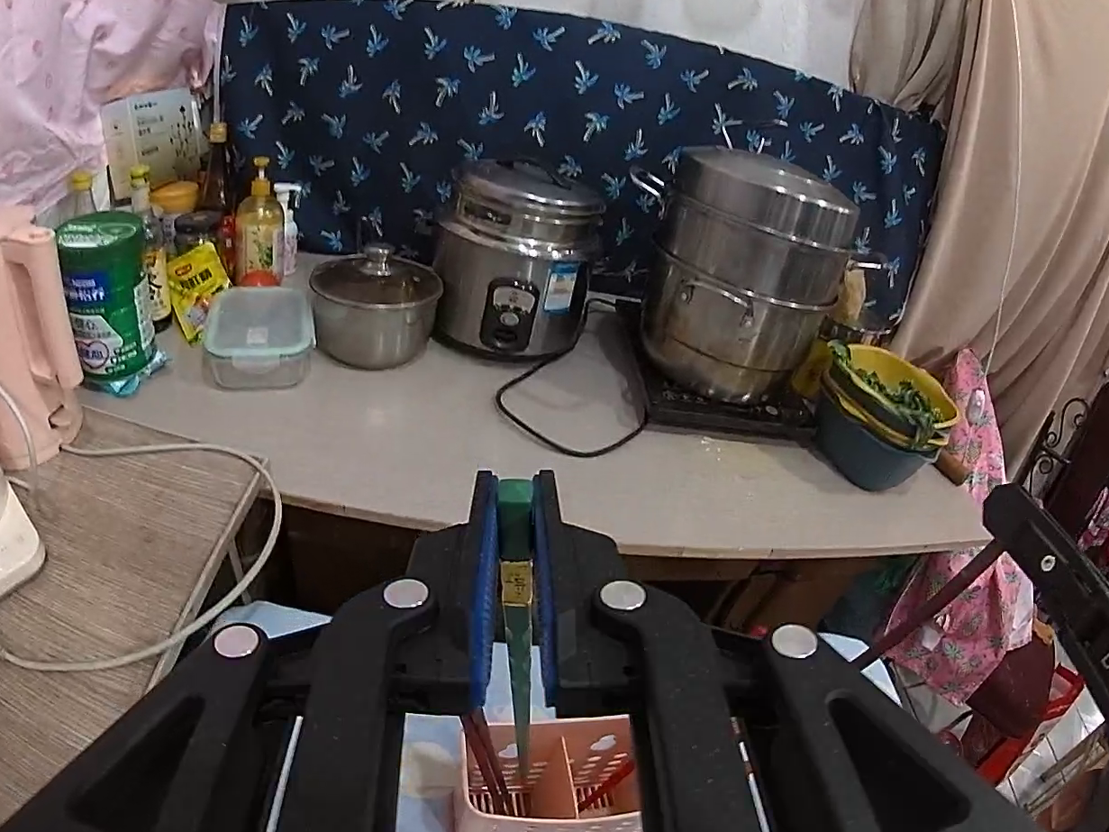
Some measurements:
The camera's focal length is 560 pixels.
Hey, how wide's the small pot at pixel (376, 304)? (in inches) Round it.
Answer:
Approx. 7 inches.
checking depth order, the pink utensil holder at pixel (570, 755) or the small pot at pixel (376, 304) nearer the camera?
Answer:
The pink utensil holder.
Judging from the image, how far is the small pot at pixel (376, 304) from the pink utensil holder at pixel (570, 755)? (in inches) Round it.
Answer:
Approx. 22 inches.
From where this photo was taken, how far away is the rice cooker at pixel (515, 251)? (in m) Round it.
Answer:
Approx. 0.73 meters.
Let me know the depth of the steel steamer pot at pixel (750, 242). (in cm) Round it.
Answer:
Approx. 63 centimeters.
